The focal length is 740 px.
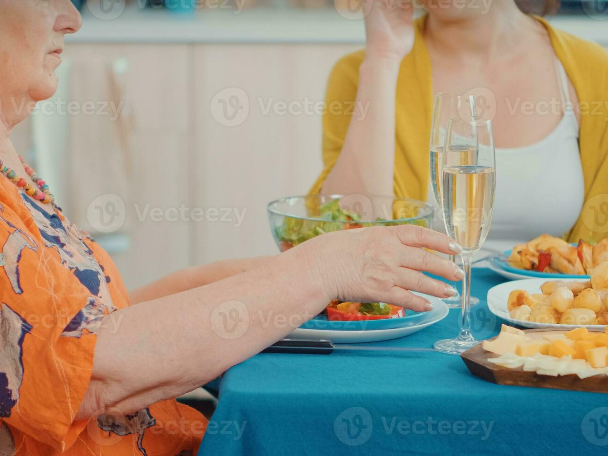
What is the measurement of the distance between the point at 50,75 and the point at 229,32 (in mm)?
2372

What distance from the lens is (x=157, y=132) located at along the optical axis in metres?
3.37

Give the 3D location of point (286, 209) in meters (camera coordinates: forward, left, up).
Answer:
(1.30, 0.03, 0.03)

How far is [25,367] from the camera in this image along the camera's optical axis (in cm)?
74

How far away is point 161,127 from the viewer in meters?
3.37

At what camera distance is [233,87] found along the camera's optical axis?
3331 mm

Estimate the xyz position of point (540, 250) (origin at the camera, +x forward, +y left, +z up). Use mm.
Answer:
(1235, -399, -37)

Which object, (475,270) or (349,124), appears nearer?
(475,270)

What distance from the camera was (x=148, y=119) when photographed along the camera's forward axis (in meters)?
3.36

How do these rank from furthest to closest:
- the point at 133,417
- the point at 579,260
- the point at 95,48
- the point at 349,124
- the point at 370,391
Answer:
the point at 95,48
the point at 349,124
the point at 579,260
the point at 133,417
the point at 370,391

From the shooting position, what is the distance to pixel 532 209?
69.7 inches

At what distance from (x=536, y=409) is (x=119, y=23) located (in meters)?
2.99

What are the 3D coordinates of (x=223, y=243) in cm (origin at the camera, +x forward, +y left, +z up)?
(350, 38, -7)

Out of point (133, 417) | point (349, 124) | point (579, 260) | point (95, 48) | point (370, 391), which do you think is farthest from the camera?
point (95, 48)

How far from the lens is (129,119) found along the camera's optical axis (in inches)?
129

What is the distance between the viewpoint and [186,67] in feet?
10.9

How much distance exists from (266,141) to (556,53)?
1719mm

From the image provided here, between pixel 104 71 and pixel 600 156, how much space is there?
2070 millimetres

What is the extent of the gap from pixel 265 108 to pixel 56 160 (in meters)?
0.93

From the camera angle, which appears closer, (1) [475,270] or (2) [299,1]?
(1) [475,270]

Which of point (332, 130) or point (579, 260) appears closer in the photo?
point (579, 260)

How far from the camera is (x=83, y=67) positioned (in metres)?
3.04

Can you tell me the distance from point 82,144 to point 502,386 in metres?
2.77
